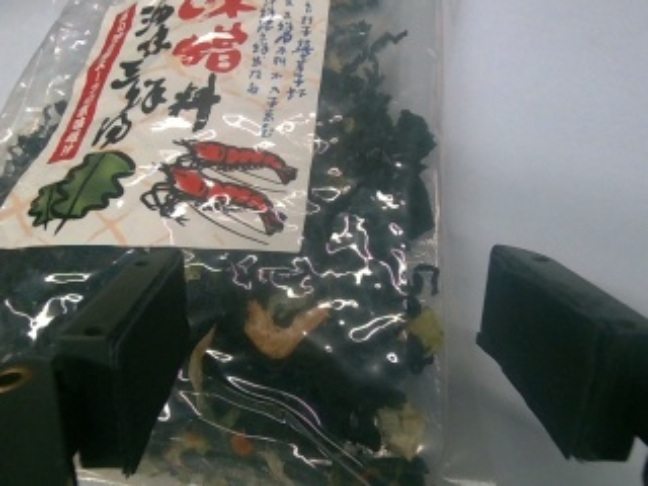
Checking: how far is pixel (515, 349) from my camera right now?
Around 8.6 centimetres
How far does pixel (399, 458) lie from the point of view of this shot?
Around 9.4 centimetres
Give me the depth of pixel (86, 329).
Around 6.1 centimetres
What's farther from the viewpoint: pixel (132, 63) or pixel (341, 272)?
Pixel (132, 63)
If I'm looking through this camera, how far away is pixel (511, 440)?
Around 11.1 centimetres
